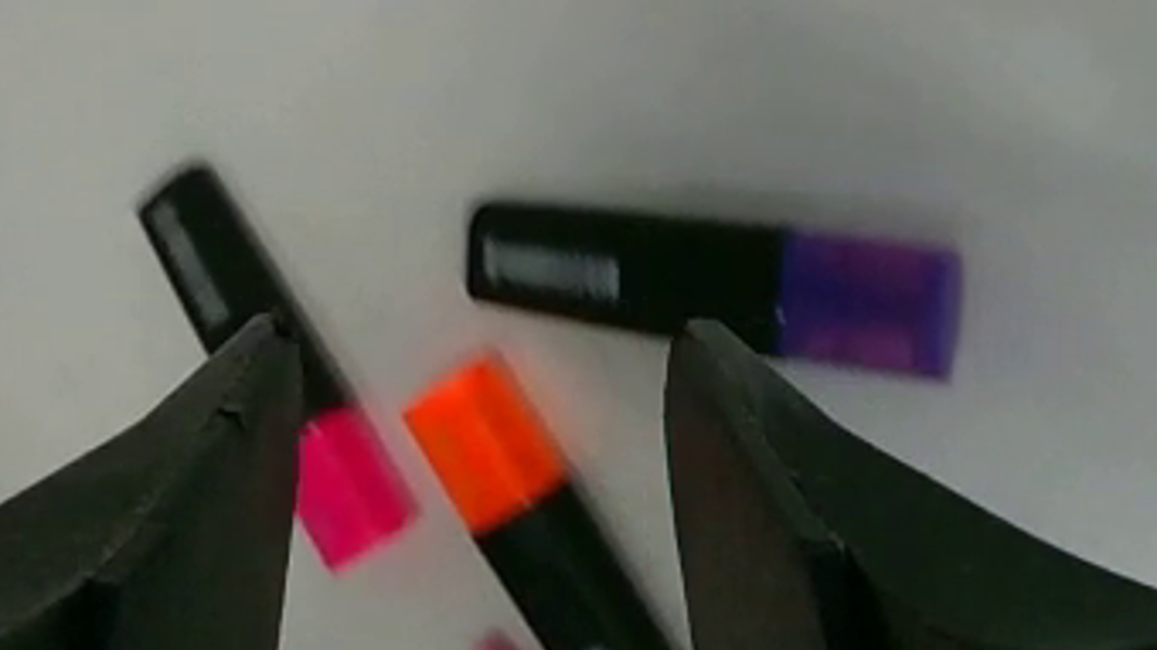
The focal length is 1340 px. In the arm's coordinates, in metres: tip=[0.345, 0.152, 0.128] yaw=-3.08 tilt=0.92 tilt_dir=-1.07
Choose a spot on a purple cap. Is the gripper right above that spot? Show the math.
Purple cap: pixel (866, 304)
Where the gripper would land: (806, 231)
Error right in the picture ≈ 0.012 m
Error up in the picture ≈ -0.013 m
Picture right, in the arm's axes = (cos(yaw), sin(yaw)) = (cos(-3.08), sin(-3.08)) = (-0.998, -0.062)
Picture up, in the arm's axes = (-sin(yaw), cos(yaw)) = (0.062, -0.998)
Move = error right × picture right + error up × picture up = 0.012 × (-0.998, -0.062) + (-0.013) × (0.062, -0.998) = (-0.013, 0.012) m
New position = tip + move = (0.345, 0.152) + (-0.013, 0.012) = (0.332, 0.164) m
Length of the move = √((-0.013)² + 0.012²) = 0.018 m
Lined up (within 0.02 m)? 0.018 < 0.02, so yes
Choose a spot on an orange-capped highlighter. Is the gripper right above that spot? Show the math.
Orange-capped highlighter: pixel (495, 457)
Where the gripper would land: (806, 231)
Error right in the picture ≈ -0.069 m
Error up in the picture ≈ -0.054 m
Picture right, in the arm's axes = (cos(yaw), sin(yaw)) = (cos(-3.08), sin(-3.08)) = (-0.998, -0.062)
Picture up, in the arm's axes = (-sin(yaw), cos(yaw)) = (0.062, -0.998)
Move = error right × picture right + error up × picture up = -0.069 × (-0.998, -0.062) + (-0.054) × (0.062, -0.998) = (0.066, 0.058) m
New position = tip + move = (0.345, 0.152) + (0.066, 0.058) = (0.411, 0.210) m
Length of the move = √(0.066² + 0.058²) = 0.088 m
Lined up (within 0.02 m)? 0.088 ≥ 0.02, so no
